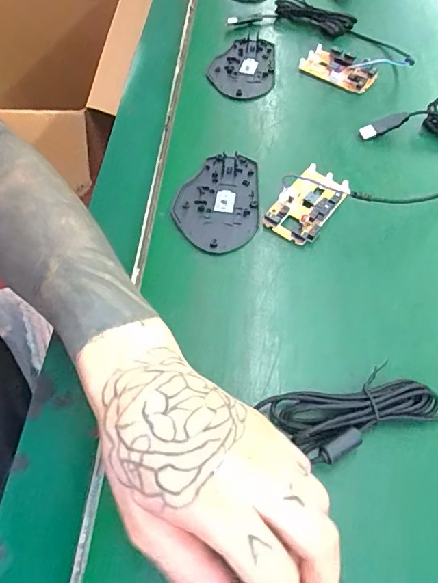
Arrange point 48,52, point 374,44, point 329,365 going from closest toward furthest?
point 329,365 → point 374,44 → point 48,52

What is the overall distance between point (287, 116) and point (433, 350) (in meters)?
0.271

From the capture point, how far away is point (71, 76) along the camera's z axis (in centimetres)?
105.3

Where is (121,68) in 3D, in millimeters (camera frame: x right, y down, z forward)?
(-215, -494, 982)

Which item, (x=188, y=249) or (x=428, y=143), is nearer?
(x=188, y=249)

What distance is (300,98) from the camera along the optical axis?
1.548 ft

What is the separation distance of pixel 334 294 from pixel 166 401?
0.180 meters

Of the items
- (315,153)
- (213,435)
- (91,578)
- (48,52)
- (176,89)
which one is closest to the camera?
(213,435)

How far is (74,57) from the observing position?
1.014 metres

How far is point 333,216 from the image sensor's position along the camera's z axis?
389mm

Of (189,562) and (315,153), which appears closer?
(189,562)

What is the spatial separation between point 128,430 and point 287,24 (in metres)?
0.544

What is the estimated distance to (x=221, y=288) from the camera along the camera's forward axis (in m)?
0.346

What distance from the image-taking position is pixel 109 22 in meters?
0.909

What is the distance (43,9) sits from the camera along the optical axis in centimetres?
96.9

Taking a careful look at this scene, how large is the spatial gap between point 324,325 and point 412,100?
29.3cm

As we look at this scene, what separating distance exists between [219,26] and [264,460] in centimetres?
55.2

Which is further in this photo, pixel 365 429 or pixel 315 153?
pixel 315 153

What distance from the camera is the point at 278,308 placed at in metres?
0.342

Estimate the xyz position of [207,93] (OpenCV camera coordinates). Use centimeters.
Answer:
(-1.2, -21.8, 48.8)

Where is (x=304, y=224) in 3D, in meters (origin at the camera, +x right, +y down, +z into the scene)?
(0.071, -0.056, 0.370)

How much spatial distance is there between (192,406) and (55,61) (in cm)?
108.0

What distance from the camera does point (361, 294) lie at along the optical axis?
35.3 cm
